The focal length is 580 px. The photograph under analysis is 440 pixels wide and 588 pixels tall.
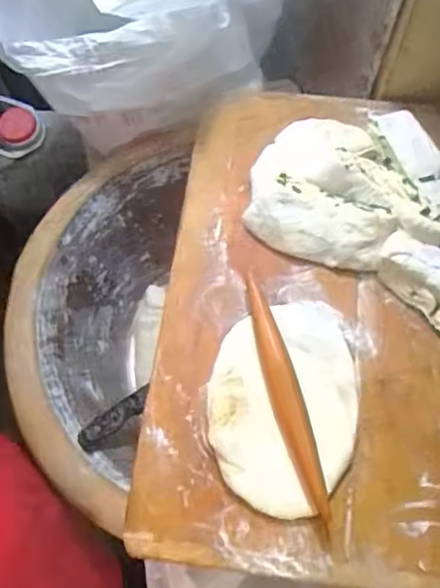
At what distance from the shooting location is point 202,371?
0.700 m

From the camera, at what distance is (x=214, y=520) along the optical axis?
0.646 meters

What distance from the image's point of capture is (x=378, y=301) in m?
0.727

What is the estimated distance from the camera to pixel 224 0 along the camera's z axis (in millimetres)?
780

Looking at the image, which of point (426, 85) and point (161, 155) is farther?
point (426, 85)

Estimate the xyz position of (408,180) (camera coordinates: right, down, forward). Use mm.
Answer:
(249, -150, 756)

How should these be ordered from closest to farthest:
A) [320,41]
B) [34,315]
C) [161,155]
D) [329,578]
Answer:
[329,578]
[34,315]
[161,155]
[320,41]

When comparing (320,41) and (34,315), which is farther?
(320,41)

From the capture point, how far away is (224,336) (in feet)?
2.311

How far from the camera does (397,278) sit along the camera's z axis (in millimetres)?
713

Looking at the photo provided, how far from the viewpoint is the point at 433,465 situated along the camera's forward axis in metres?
0.653

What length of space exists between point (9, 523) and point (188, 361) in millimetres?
258

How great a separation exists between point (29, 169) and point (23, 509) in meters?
0.818

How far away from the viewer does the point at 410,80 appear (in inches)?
41.64

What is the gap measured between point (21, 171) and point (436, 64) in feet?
2.837

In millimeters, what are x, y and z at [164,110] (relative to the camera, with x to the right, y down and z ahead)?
(-82, -270, 845)

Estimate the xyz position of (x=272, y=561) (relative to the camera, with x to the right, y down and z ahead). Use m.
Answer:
(0.055, 0.281, 0.627)

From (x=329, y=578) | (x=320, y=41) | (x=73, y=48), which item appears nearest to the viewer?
(x=329, y=578)

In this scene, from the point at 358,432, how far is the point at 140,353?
44.7 cm

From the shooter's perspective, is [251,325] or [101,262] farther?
[101,262]

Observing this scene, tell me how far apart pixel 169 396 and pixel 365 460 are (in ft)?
0.770

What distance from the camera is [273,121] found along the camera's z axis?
0.820 metres

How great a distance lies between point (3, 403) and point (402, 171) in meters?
1.312
